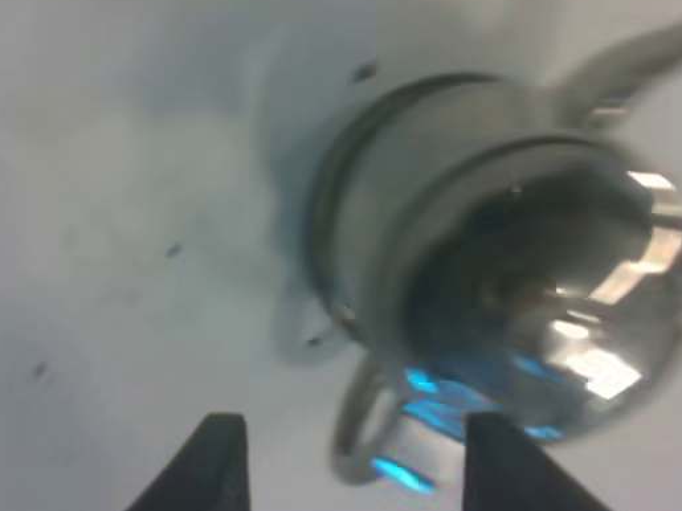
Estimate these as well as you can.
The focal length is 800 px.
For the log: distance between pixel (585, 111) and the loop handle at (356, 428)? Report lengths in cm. 13.3 cm
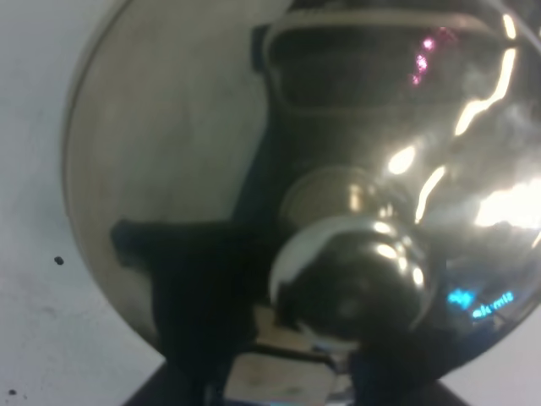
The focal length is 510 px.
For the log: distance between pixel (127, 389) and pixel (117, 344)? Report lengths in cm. 2.1 cm
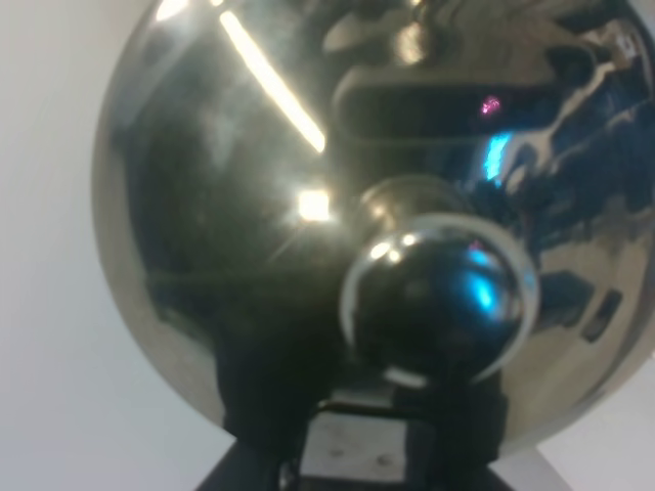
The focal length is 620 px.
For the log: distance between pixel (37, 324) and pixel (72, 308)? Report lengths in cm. 1.8 cm
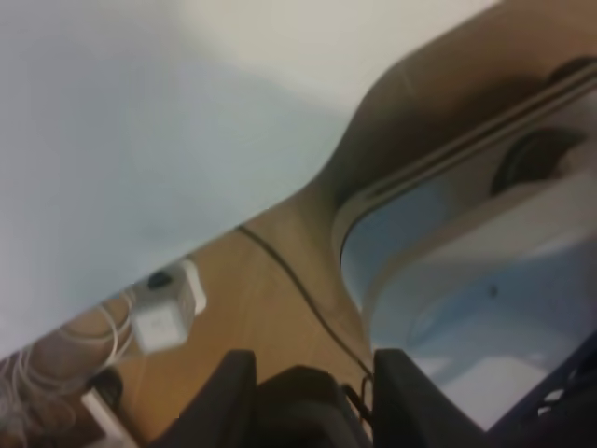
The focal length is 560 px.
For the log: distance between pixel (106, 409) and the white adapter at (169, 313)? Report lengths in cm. 28.5 cm
